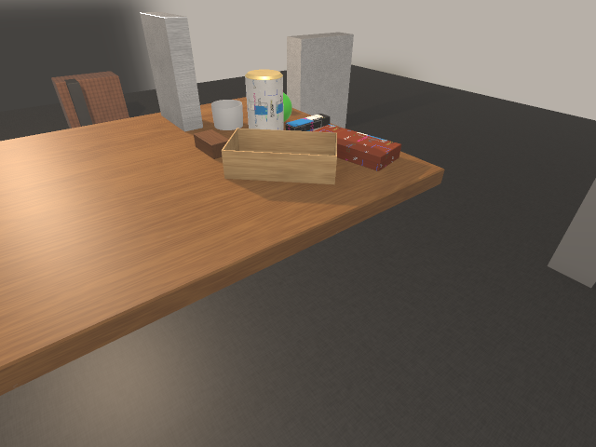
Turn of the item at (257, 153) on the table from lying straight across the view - 5°
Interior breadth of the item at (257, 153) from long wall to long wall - 9.3cm
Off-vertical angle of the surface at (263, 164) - 0°
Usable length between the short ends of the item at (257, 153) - 16.7cm
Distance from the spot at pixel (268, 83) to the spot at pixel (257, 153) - 15.2cm
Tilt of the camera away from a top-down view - 55°
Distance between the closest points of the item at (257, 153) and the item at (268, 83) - 3.7cm
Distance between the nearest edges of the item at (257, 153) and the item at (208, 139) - 1.1cm
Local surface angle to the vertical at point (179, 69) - 1°
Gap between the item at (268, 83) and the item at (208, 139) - 5.4cm
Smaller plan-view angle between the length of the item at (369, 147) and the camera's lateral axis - 40°
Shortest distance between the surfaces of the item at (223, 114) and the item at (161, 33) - 2.2cm
